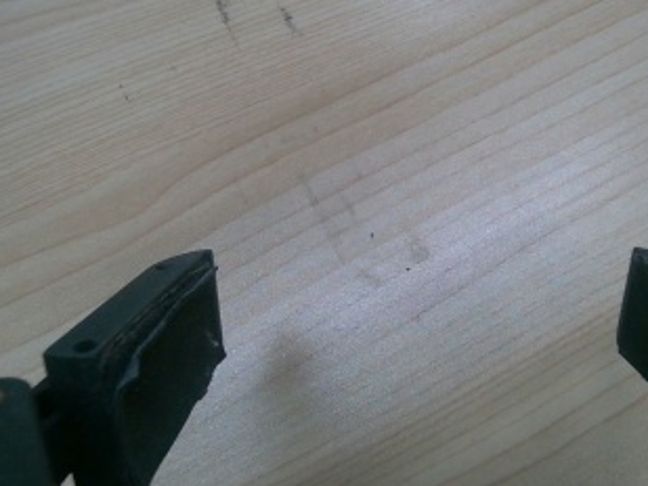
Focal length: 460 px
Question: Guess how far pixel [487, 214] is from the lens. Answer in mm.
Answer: 133 mm from the camera.

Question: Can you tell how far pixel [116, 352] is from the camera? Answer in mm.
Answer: That's 66 mm.

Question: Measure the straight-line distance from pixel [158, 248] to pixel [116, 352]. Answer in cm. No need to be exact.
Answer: Looks like 8 cm.

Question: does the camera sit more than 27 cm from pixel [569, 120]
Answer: no

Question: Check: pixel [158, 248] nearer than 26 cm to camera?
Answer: yes

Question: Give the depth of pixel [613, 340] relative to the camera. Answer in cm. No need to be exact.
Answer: Roughly 12 cm from the viewpoint.

